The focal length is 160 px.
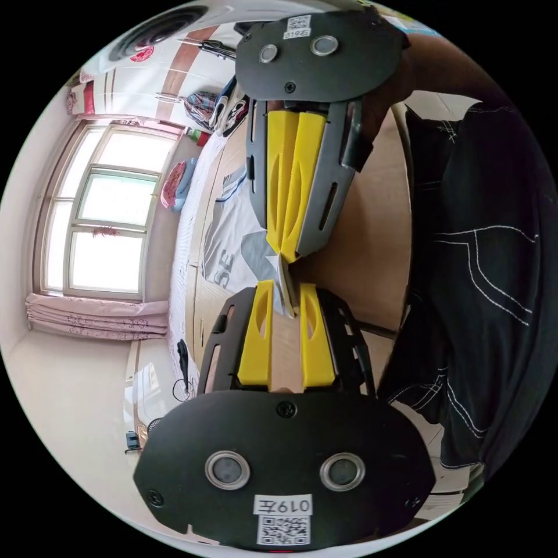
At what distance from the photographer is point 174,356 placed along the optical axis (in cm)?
174.5

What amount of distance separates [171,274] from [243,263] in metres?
2.866

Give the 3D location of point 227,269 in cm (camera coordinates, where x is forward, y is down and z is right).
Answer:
(43.1, -3.9, -14.8)

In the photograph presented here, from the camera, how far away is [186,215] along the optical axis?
171.6 centimetres

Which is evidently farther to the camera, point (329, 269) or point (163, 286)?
point (163, 286)

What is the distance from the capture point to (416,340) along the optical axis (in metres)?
0.140

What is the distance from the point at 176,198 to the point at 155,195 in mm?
899

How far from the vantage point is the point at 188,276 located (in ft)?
3.418

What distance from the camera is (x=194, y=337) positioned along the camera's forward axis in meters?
0.864

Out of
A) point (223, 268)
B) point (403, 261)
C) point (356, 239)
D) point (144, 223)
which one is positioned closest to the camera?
point (403, 261)

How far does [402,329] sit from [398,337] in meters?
0.010

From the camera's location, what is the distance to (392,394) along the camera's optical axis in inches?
5.79

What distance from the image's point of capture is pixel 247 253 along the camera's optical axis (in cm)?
36.1

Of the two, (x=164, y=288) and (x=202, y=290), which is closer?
(x=202, y=290)

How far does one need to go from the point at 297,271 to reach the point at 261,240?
119mm

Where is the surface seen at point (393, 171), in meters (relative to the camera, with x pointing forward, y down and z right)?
(0.144, -0.139, 0.137)

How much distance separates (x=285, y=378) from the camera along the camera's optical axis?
0.269 metres

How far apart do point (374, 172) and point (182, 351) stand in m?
1.652

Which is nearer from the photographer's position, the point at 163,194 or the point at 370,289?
the point at 370,289

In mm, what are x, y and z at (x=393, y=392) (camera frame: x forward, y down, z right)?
(146, 132, 137)

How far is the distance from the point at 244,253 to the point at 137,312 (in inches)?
124.41

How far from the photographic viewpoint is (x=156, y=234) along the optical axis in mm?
2409

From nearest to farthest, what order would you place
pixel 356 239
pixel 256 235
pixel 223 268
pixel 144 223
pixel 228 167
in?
pixel 356 239
pixel 256 235
pixel 223 268
pixel 228 167
pixel 144 223
